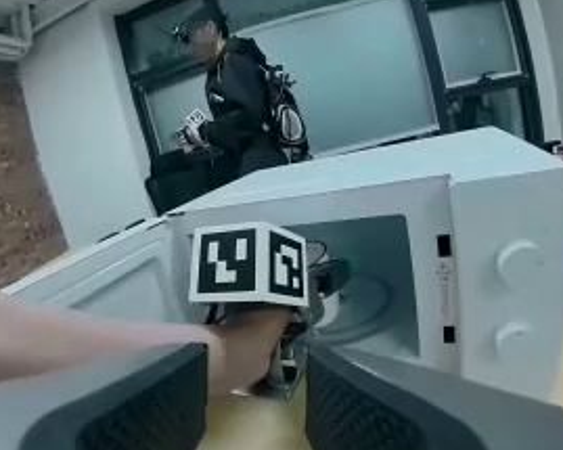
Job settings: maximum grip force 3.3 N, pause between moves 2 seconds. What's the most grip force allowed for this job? 3.3 N
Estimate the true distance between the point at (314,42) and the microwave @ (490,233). Best guess: 2.62 meters.
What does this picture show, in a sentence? It shows a hand with a marker cube above it in front of an open white microwave, while a person in dark clothes stands in the background.
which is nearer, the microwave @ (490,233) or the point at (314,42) That would be the microwave @ (490,233).
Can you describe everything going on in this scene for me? A hand is reaching toward an open white appliance with two round knobs, just below a white cube with black marker patterns on it. Behind it, a person in dark clothes with gear on their back stands by some large windows, holding something with a similar marker. The dark jaws of a gripper fill the bottom of the view, and there is a brick wall off to the left.
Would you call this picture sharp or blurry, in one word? Blurry
